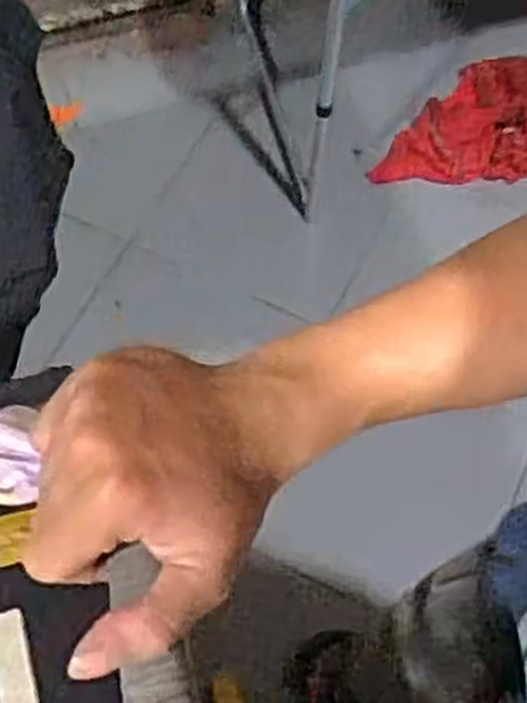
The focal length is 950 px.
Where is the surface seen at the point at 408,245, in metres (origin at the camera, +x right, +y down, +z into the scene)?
(0.273, -0.199, 1.775)

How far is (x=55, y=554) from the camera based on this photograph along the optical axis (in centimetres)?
37.0

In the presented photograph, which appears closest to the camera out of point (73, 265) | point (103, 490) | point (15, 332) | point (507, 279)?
point (103, 490)

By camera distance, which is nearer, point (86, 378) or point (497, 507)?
point (86, 378)

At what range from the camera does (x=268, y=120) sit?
1767mm

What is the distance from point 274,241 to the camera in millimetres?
1715

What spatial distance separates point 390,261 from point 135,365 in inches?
55.62

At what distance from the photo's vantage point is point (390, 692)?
136.5 centimetres

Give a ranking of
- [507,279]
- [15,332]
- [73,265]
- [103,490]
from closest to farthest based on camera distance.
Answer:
1. [103,490]
2. [507,279]
3. [15,332]
4. [73,265]

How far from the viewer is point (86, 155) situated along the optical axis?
1666mm

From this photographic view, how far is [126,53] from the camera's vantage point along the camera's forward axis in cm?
190.4

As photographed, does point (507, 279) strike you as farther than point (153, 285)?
No

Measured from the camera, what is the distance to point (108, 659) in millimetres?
351

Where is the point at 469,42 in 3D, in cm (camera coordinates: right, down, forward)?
(39.9, -60.0, 180.3)

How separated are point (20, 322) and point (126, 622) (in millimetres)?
375

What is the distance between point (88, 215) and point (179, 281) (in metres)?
0.20

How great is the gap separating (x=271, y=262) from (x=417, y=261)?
0.28 meters

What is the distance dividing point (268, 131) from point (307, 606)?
85.4 centimetres

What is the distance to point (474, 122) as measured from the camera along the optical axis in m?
1.75

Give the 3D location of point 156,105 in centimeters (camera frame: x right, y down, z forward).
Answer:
(-19.7, -45.6, 173.8)

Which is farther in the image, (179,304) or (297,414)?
(179,304)

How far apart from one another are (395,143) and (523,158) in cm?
25.3

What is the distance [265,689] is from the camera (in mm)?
1364
